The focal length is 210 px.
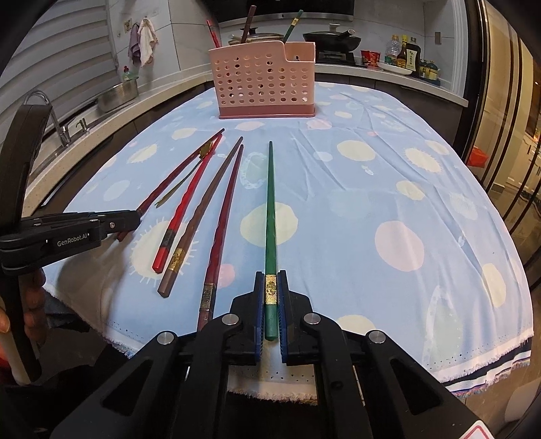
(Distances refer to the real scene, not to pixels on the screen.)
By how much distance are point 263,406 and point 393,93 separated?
3.515ft

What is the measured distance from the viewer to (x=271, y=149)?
24.6 centimetres

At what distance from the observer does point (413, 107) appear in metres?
0.69

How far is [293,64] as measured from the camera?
26.5 centimetres

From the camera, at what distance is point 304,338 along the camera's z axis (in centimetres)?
7.2

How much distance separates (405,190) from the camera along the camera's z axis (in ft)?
0.61

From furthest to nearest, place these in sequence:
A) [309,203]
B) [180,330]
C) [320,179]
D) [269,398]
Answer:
[320,179] → [309,203] → [180,330] → [269,398]

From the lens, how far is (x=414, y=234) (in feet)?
0.48

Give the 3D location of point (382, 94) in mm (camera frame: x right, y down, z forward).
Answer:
(352, -422, 496)

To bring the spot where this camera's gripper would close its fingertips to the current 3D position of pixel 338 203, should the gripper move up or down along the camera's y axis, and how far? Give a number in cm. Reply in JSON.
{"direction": "up", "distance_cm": 5.7}

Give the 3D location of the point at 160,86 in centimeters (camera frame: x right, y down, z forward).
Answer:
(-56.6, -71.5, 77.8)

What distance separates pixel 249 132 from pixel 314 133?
0.321 ft

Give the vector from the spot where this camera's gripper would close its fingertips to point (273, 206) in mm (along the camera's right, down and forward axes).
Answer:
(0, -54, 45)

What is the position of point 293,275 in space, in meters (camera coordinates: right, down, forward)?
(0.014, 0.032, 0.135)

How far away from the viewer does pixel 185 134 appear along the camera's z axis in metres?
0.32

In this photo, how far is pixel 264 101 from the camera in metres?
0.32

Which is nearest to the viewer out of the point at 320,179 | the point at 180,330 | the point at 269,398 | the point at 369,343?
the point at 369,343

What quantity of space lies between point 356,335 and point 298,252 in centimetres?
8.1

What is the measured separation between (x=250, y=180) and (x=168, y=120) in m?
0.37

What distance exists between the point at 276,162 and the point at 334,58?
107.3 cm

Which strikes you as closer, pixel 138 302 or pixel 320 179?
pixel 138 302

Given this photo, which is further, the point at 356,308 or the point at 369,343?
the point at 356,308

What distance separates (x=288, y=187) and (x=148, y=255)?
14.1 cm

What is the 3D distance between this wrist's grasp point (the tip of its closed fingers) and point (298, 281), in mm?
16

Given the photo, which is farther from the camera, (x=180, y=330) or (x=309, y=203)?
(x=309, y=203)

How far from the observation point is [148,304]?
0.406 ft

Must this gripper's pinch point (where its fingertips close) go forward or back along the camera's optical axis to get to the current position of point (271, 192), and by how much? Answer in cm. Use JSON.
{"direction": "forward", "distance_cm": 5.8}
